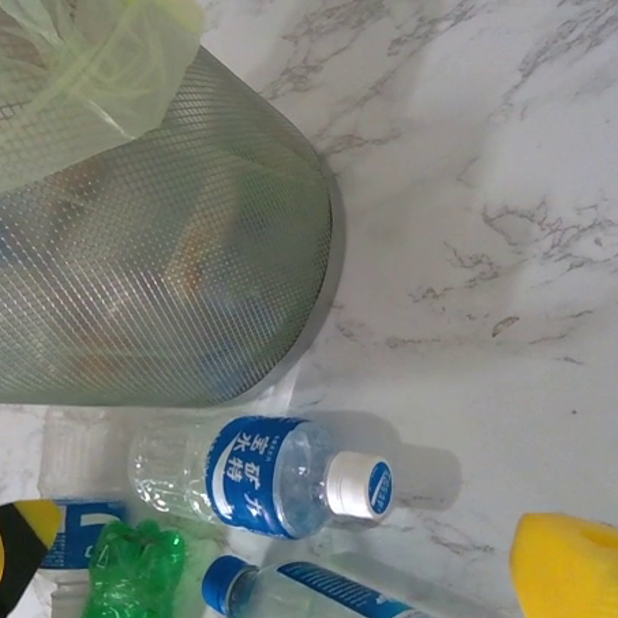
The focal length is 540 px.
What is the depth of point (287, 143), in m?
0.306
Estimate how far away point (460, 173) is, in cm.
29.2
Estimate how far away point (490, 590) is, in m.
0.246
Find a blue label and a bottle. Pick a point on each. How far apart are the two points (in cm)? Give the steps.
Blue label: pixel (243, 456), depth ≈ 27.4 cm
Bottle: pixel (268, 476), depth ≈ 26.2 cm
Gap in the image plane ≈ 1.4 cm
Depth gap = 27.4 - 26.2 = 1.2 cm
Straight-line distance = √(gap in the image plane² + depth gap²) = √(1.4² + 1.2²) = 1.8 cm
